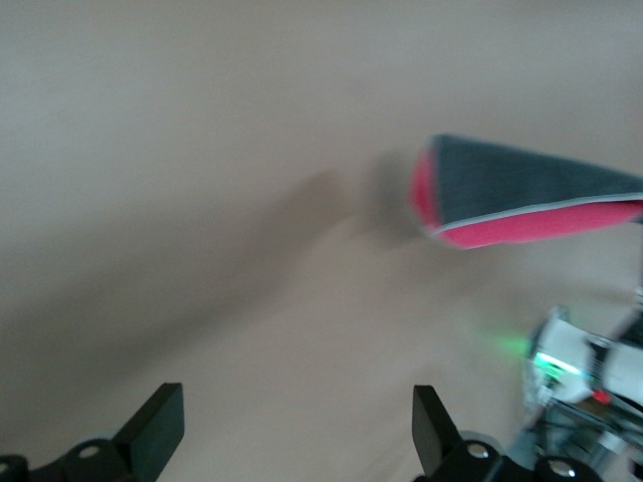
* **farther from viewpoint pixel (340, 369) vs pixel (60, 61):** Pixel (340, 369).
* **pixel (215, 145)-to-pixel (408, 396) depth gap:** 26.3cm.
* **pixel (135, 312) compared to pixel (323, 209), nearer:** Pixel (135, 312).
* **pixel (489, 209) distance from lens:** 40.4cm.
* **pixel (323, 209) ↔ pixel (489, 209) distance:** 21.3cm.
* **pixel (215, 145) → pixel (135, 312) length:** 20.0cm.
